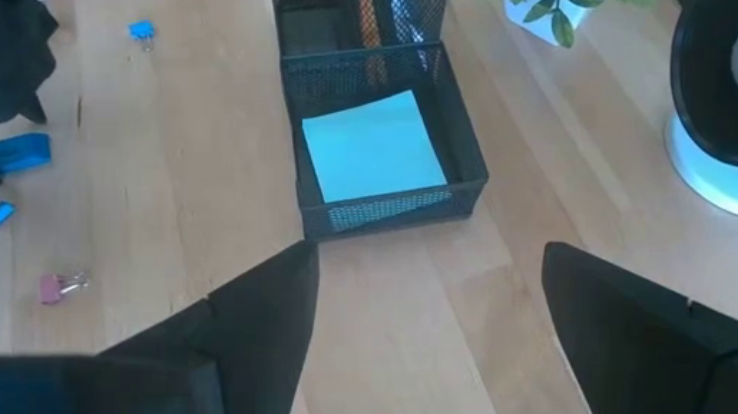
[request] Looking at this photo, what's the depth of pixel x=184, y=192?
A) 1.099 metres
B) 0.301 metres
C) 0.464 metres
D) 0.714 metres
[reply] B
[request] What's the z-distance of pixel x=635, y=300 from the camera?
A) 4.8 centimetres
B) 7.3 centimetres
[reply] B
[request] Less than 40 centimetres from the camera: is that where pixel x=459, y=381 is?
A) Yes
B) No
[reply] A
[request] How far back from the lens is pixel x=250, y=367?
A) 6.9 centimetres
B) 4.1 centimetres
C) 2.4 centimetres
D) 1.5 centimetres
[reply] A
